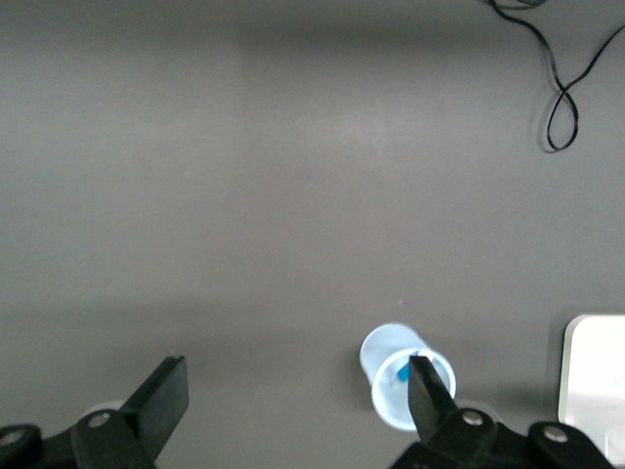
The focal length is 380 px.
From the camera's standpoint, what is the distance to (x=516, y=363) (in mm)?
509

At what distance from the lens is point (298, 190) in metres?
0.47

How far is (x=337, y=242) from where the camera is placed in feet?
1.56

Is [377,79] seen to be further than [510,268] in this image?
No

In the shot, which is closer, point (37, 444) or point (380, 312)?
point (37, 444)

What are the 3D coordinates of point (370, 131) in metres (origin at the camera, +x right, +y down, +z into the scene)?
(0.068, -0.128, 0.463)

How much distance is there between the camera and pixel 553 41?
465mm

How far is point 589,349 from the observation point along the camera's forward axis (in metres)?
0.50

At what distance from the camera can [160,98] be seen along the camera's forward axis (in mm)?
444

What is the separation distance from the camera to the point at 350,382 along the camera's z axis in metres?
0.50

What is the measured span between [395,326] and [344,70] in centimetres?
32.4

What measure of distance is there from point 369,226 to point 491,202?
0.16 metres

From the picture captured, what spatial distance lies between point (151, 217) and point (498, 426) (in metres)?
0.44

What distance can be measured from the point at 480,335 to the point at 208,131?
17.18 inches

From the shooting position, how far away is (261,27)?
0.44 meters

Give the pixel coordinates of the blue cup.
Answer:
(402, 390)

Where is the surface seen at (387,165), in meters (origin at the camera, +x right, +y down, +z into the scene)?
(0.089, -0.087, 0.469)
